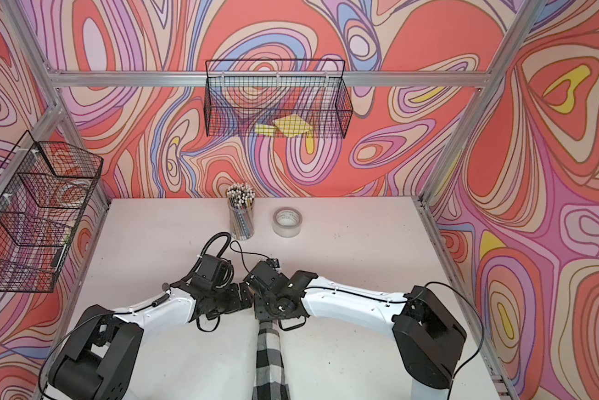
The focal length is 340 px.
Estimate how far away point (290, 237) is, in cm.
112.2
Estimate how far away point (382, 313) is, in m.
0.509
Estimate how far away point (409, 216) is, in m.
1.204
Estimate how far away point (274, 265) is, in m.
0.820
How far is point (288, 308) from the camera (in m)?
0.636
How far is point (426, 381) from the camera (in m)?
0.501
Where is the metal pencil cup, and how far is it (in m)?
(240, 196), 0.985 m
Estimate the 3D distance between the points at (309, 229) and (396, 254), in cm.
28.6
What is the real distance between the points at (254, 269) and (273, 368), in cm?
27.0
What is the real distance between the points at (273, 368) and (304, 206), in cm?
61.9
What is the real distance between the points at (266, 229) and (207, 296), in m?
0.493
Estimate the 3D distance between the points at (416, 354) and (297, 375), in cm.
43.2
